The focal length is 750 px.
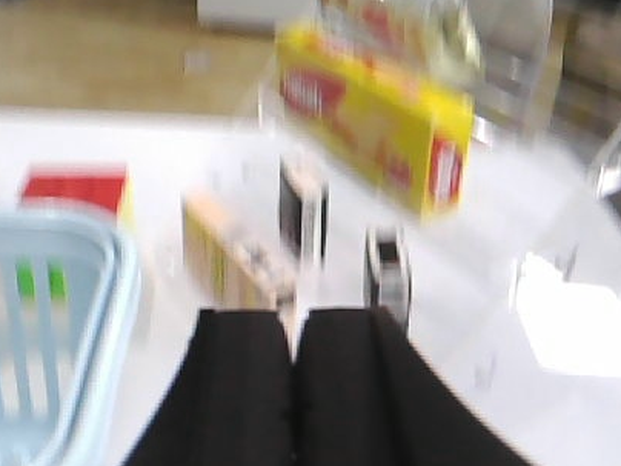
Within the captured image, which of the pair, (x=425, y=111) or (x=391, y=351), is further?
(x=425, y=111)

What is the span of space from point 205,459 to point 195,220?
0.57m

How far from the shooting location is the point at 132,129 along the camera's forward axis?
37.17 inches

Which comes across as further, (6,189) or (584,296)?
(6,189)

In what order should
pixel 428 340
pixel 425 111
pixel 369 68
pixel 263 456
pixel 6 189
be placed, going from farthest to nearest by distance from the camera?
pixel 6 189, pixel 428 340, pixel 369 68, pixel 425 111, pixel 263 456

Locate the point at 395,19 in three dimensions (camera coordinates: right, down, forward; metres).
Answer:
(0.062, -0.154, 0.539)

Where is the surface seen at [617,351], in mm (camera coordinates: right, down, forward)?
(258, 98, 668)

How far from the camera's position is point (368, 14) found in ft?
1.86

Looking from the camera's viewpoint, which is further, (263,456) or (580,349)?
(580,349)

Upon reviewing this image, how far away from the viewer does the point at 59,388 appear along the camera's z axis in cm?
51.3

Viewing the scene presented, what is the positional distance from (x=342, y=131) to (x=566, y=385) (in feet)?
0.89

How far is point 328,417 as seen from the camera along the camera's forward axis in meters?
0.09

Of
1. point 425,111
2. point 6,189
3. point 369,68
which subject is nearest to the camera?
point 425,111

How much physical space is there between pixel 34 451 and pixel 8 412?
0.03 metres

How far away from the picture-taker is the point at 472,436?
0.08m

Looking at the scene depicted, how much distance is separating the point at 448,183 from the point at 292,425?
0.46m

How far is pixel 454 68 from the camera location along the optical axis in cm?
54.7

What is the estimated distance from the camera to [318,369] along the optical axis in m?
0.10

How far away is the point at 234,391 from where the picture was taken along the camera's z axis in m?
0.09

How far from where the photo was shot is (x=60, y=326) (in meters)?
0.48

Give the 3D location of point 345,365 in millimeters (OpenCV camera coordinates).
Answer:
(4, 17, 99)

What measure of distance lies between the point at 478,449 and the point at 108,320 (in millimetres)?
324

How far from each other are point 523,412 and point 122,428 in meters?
0.30
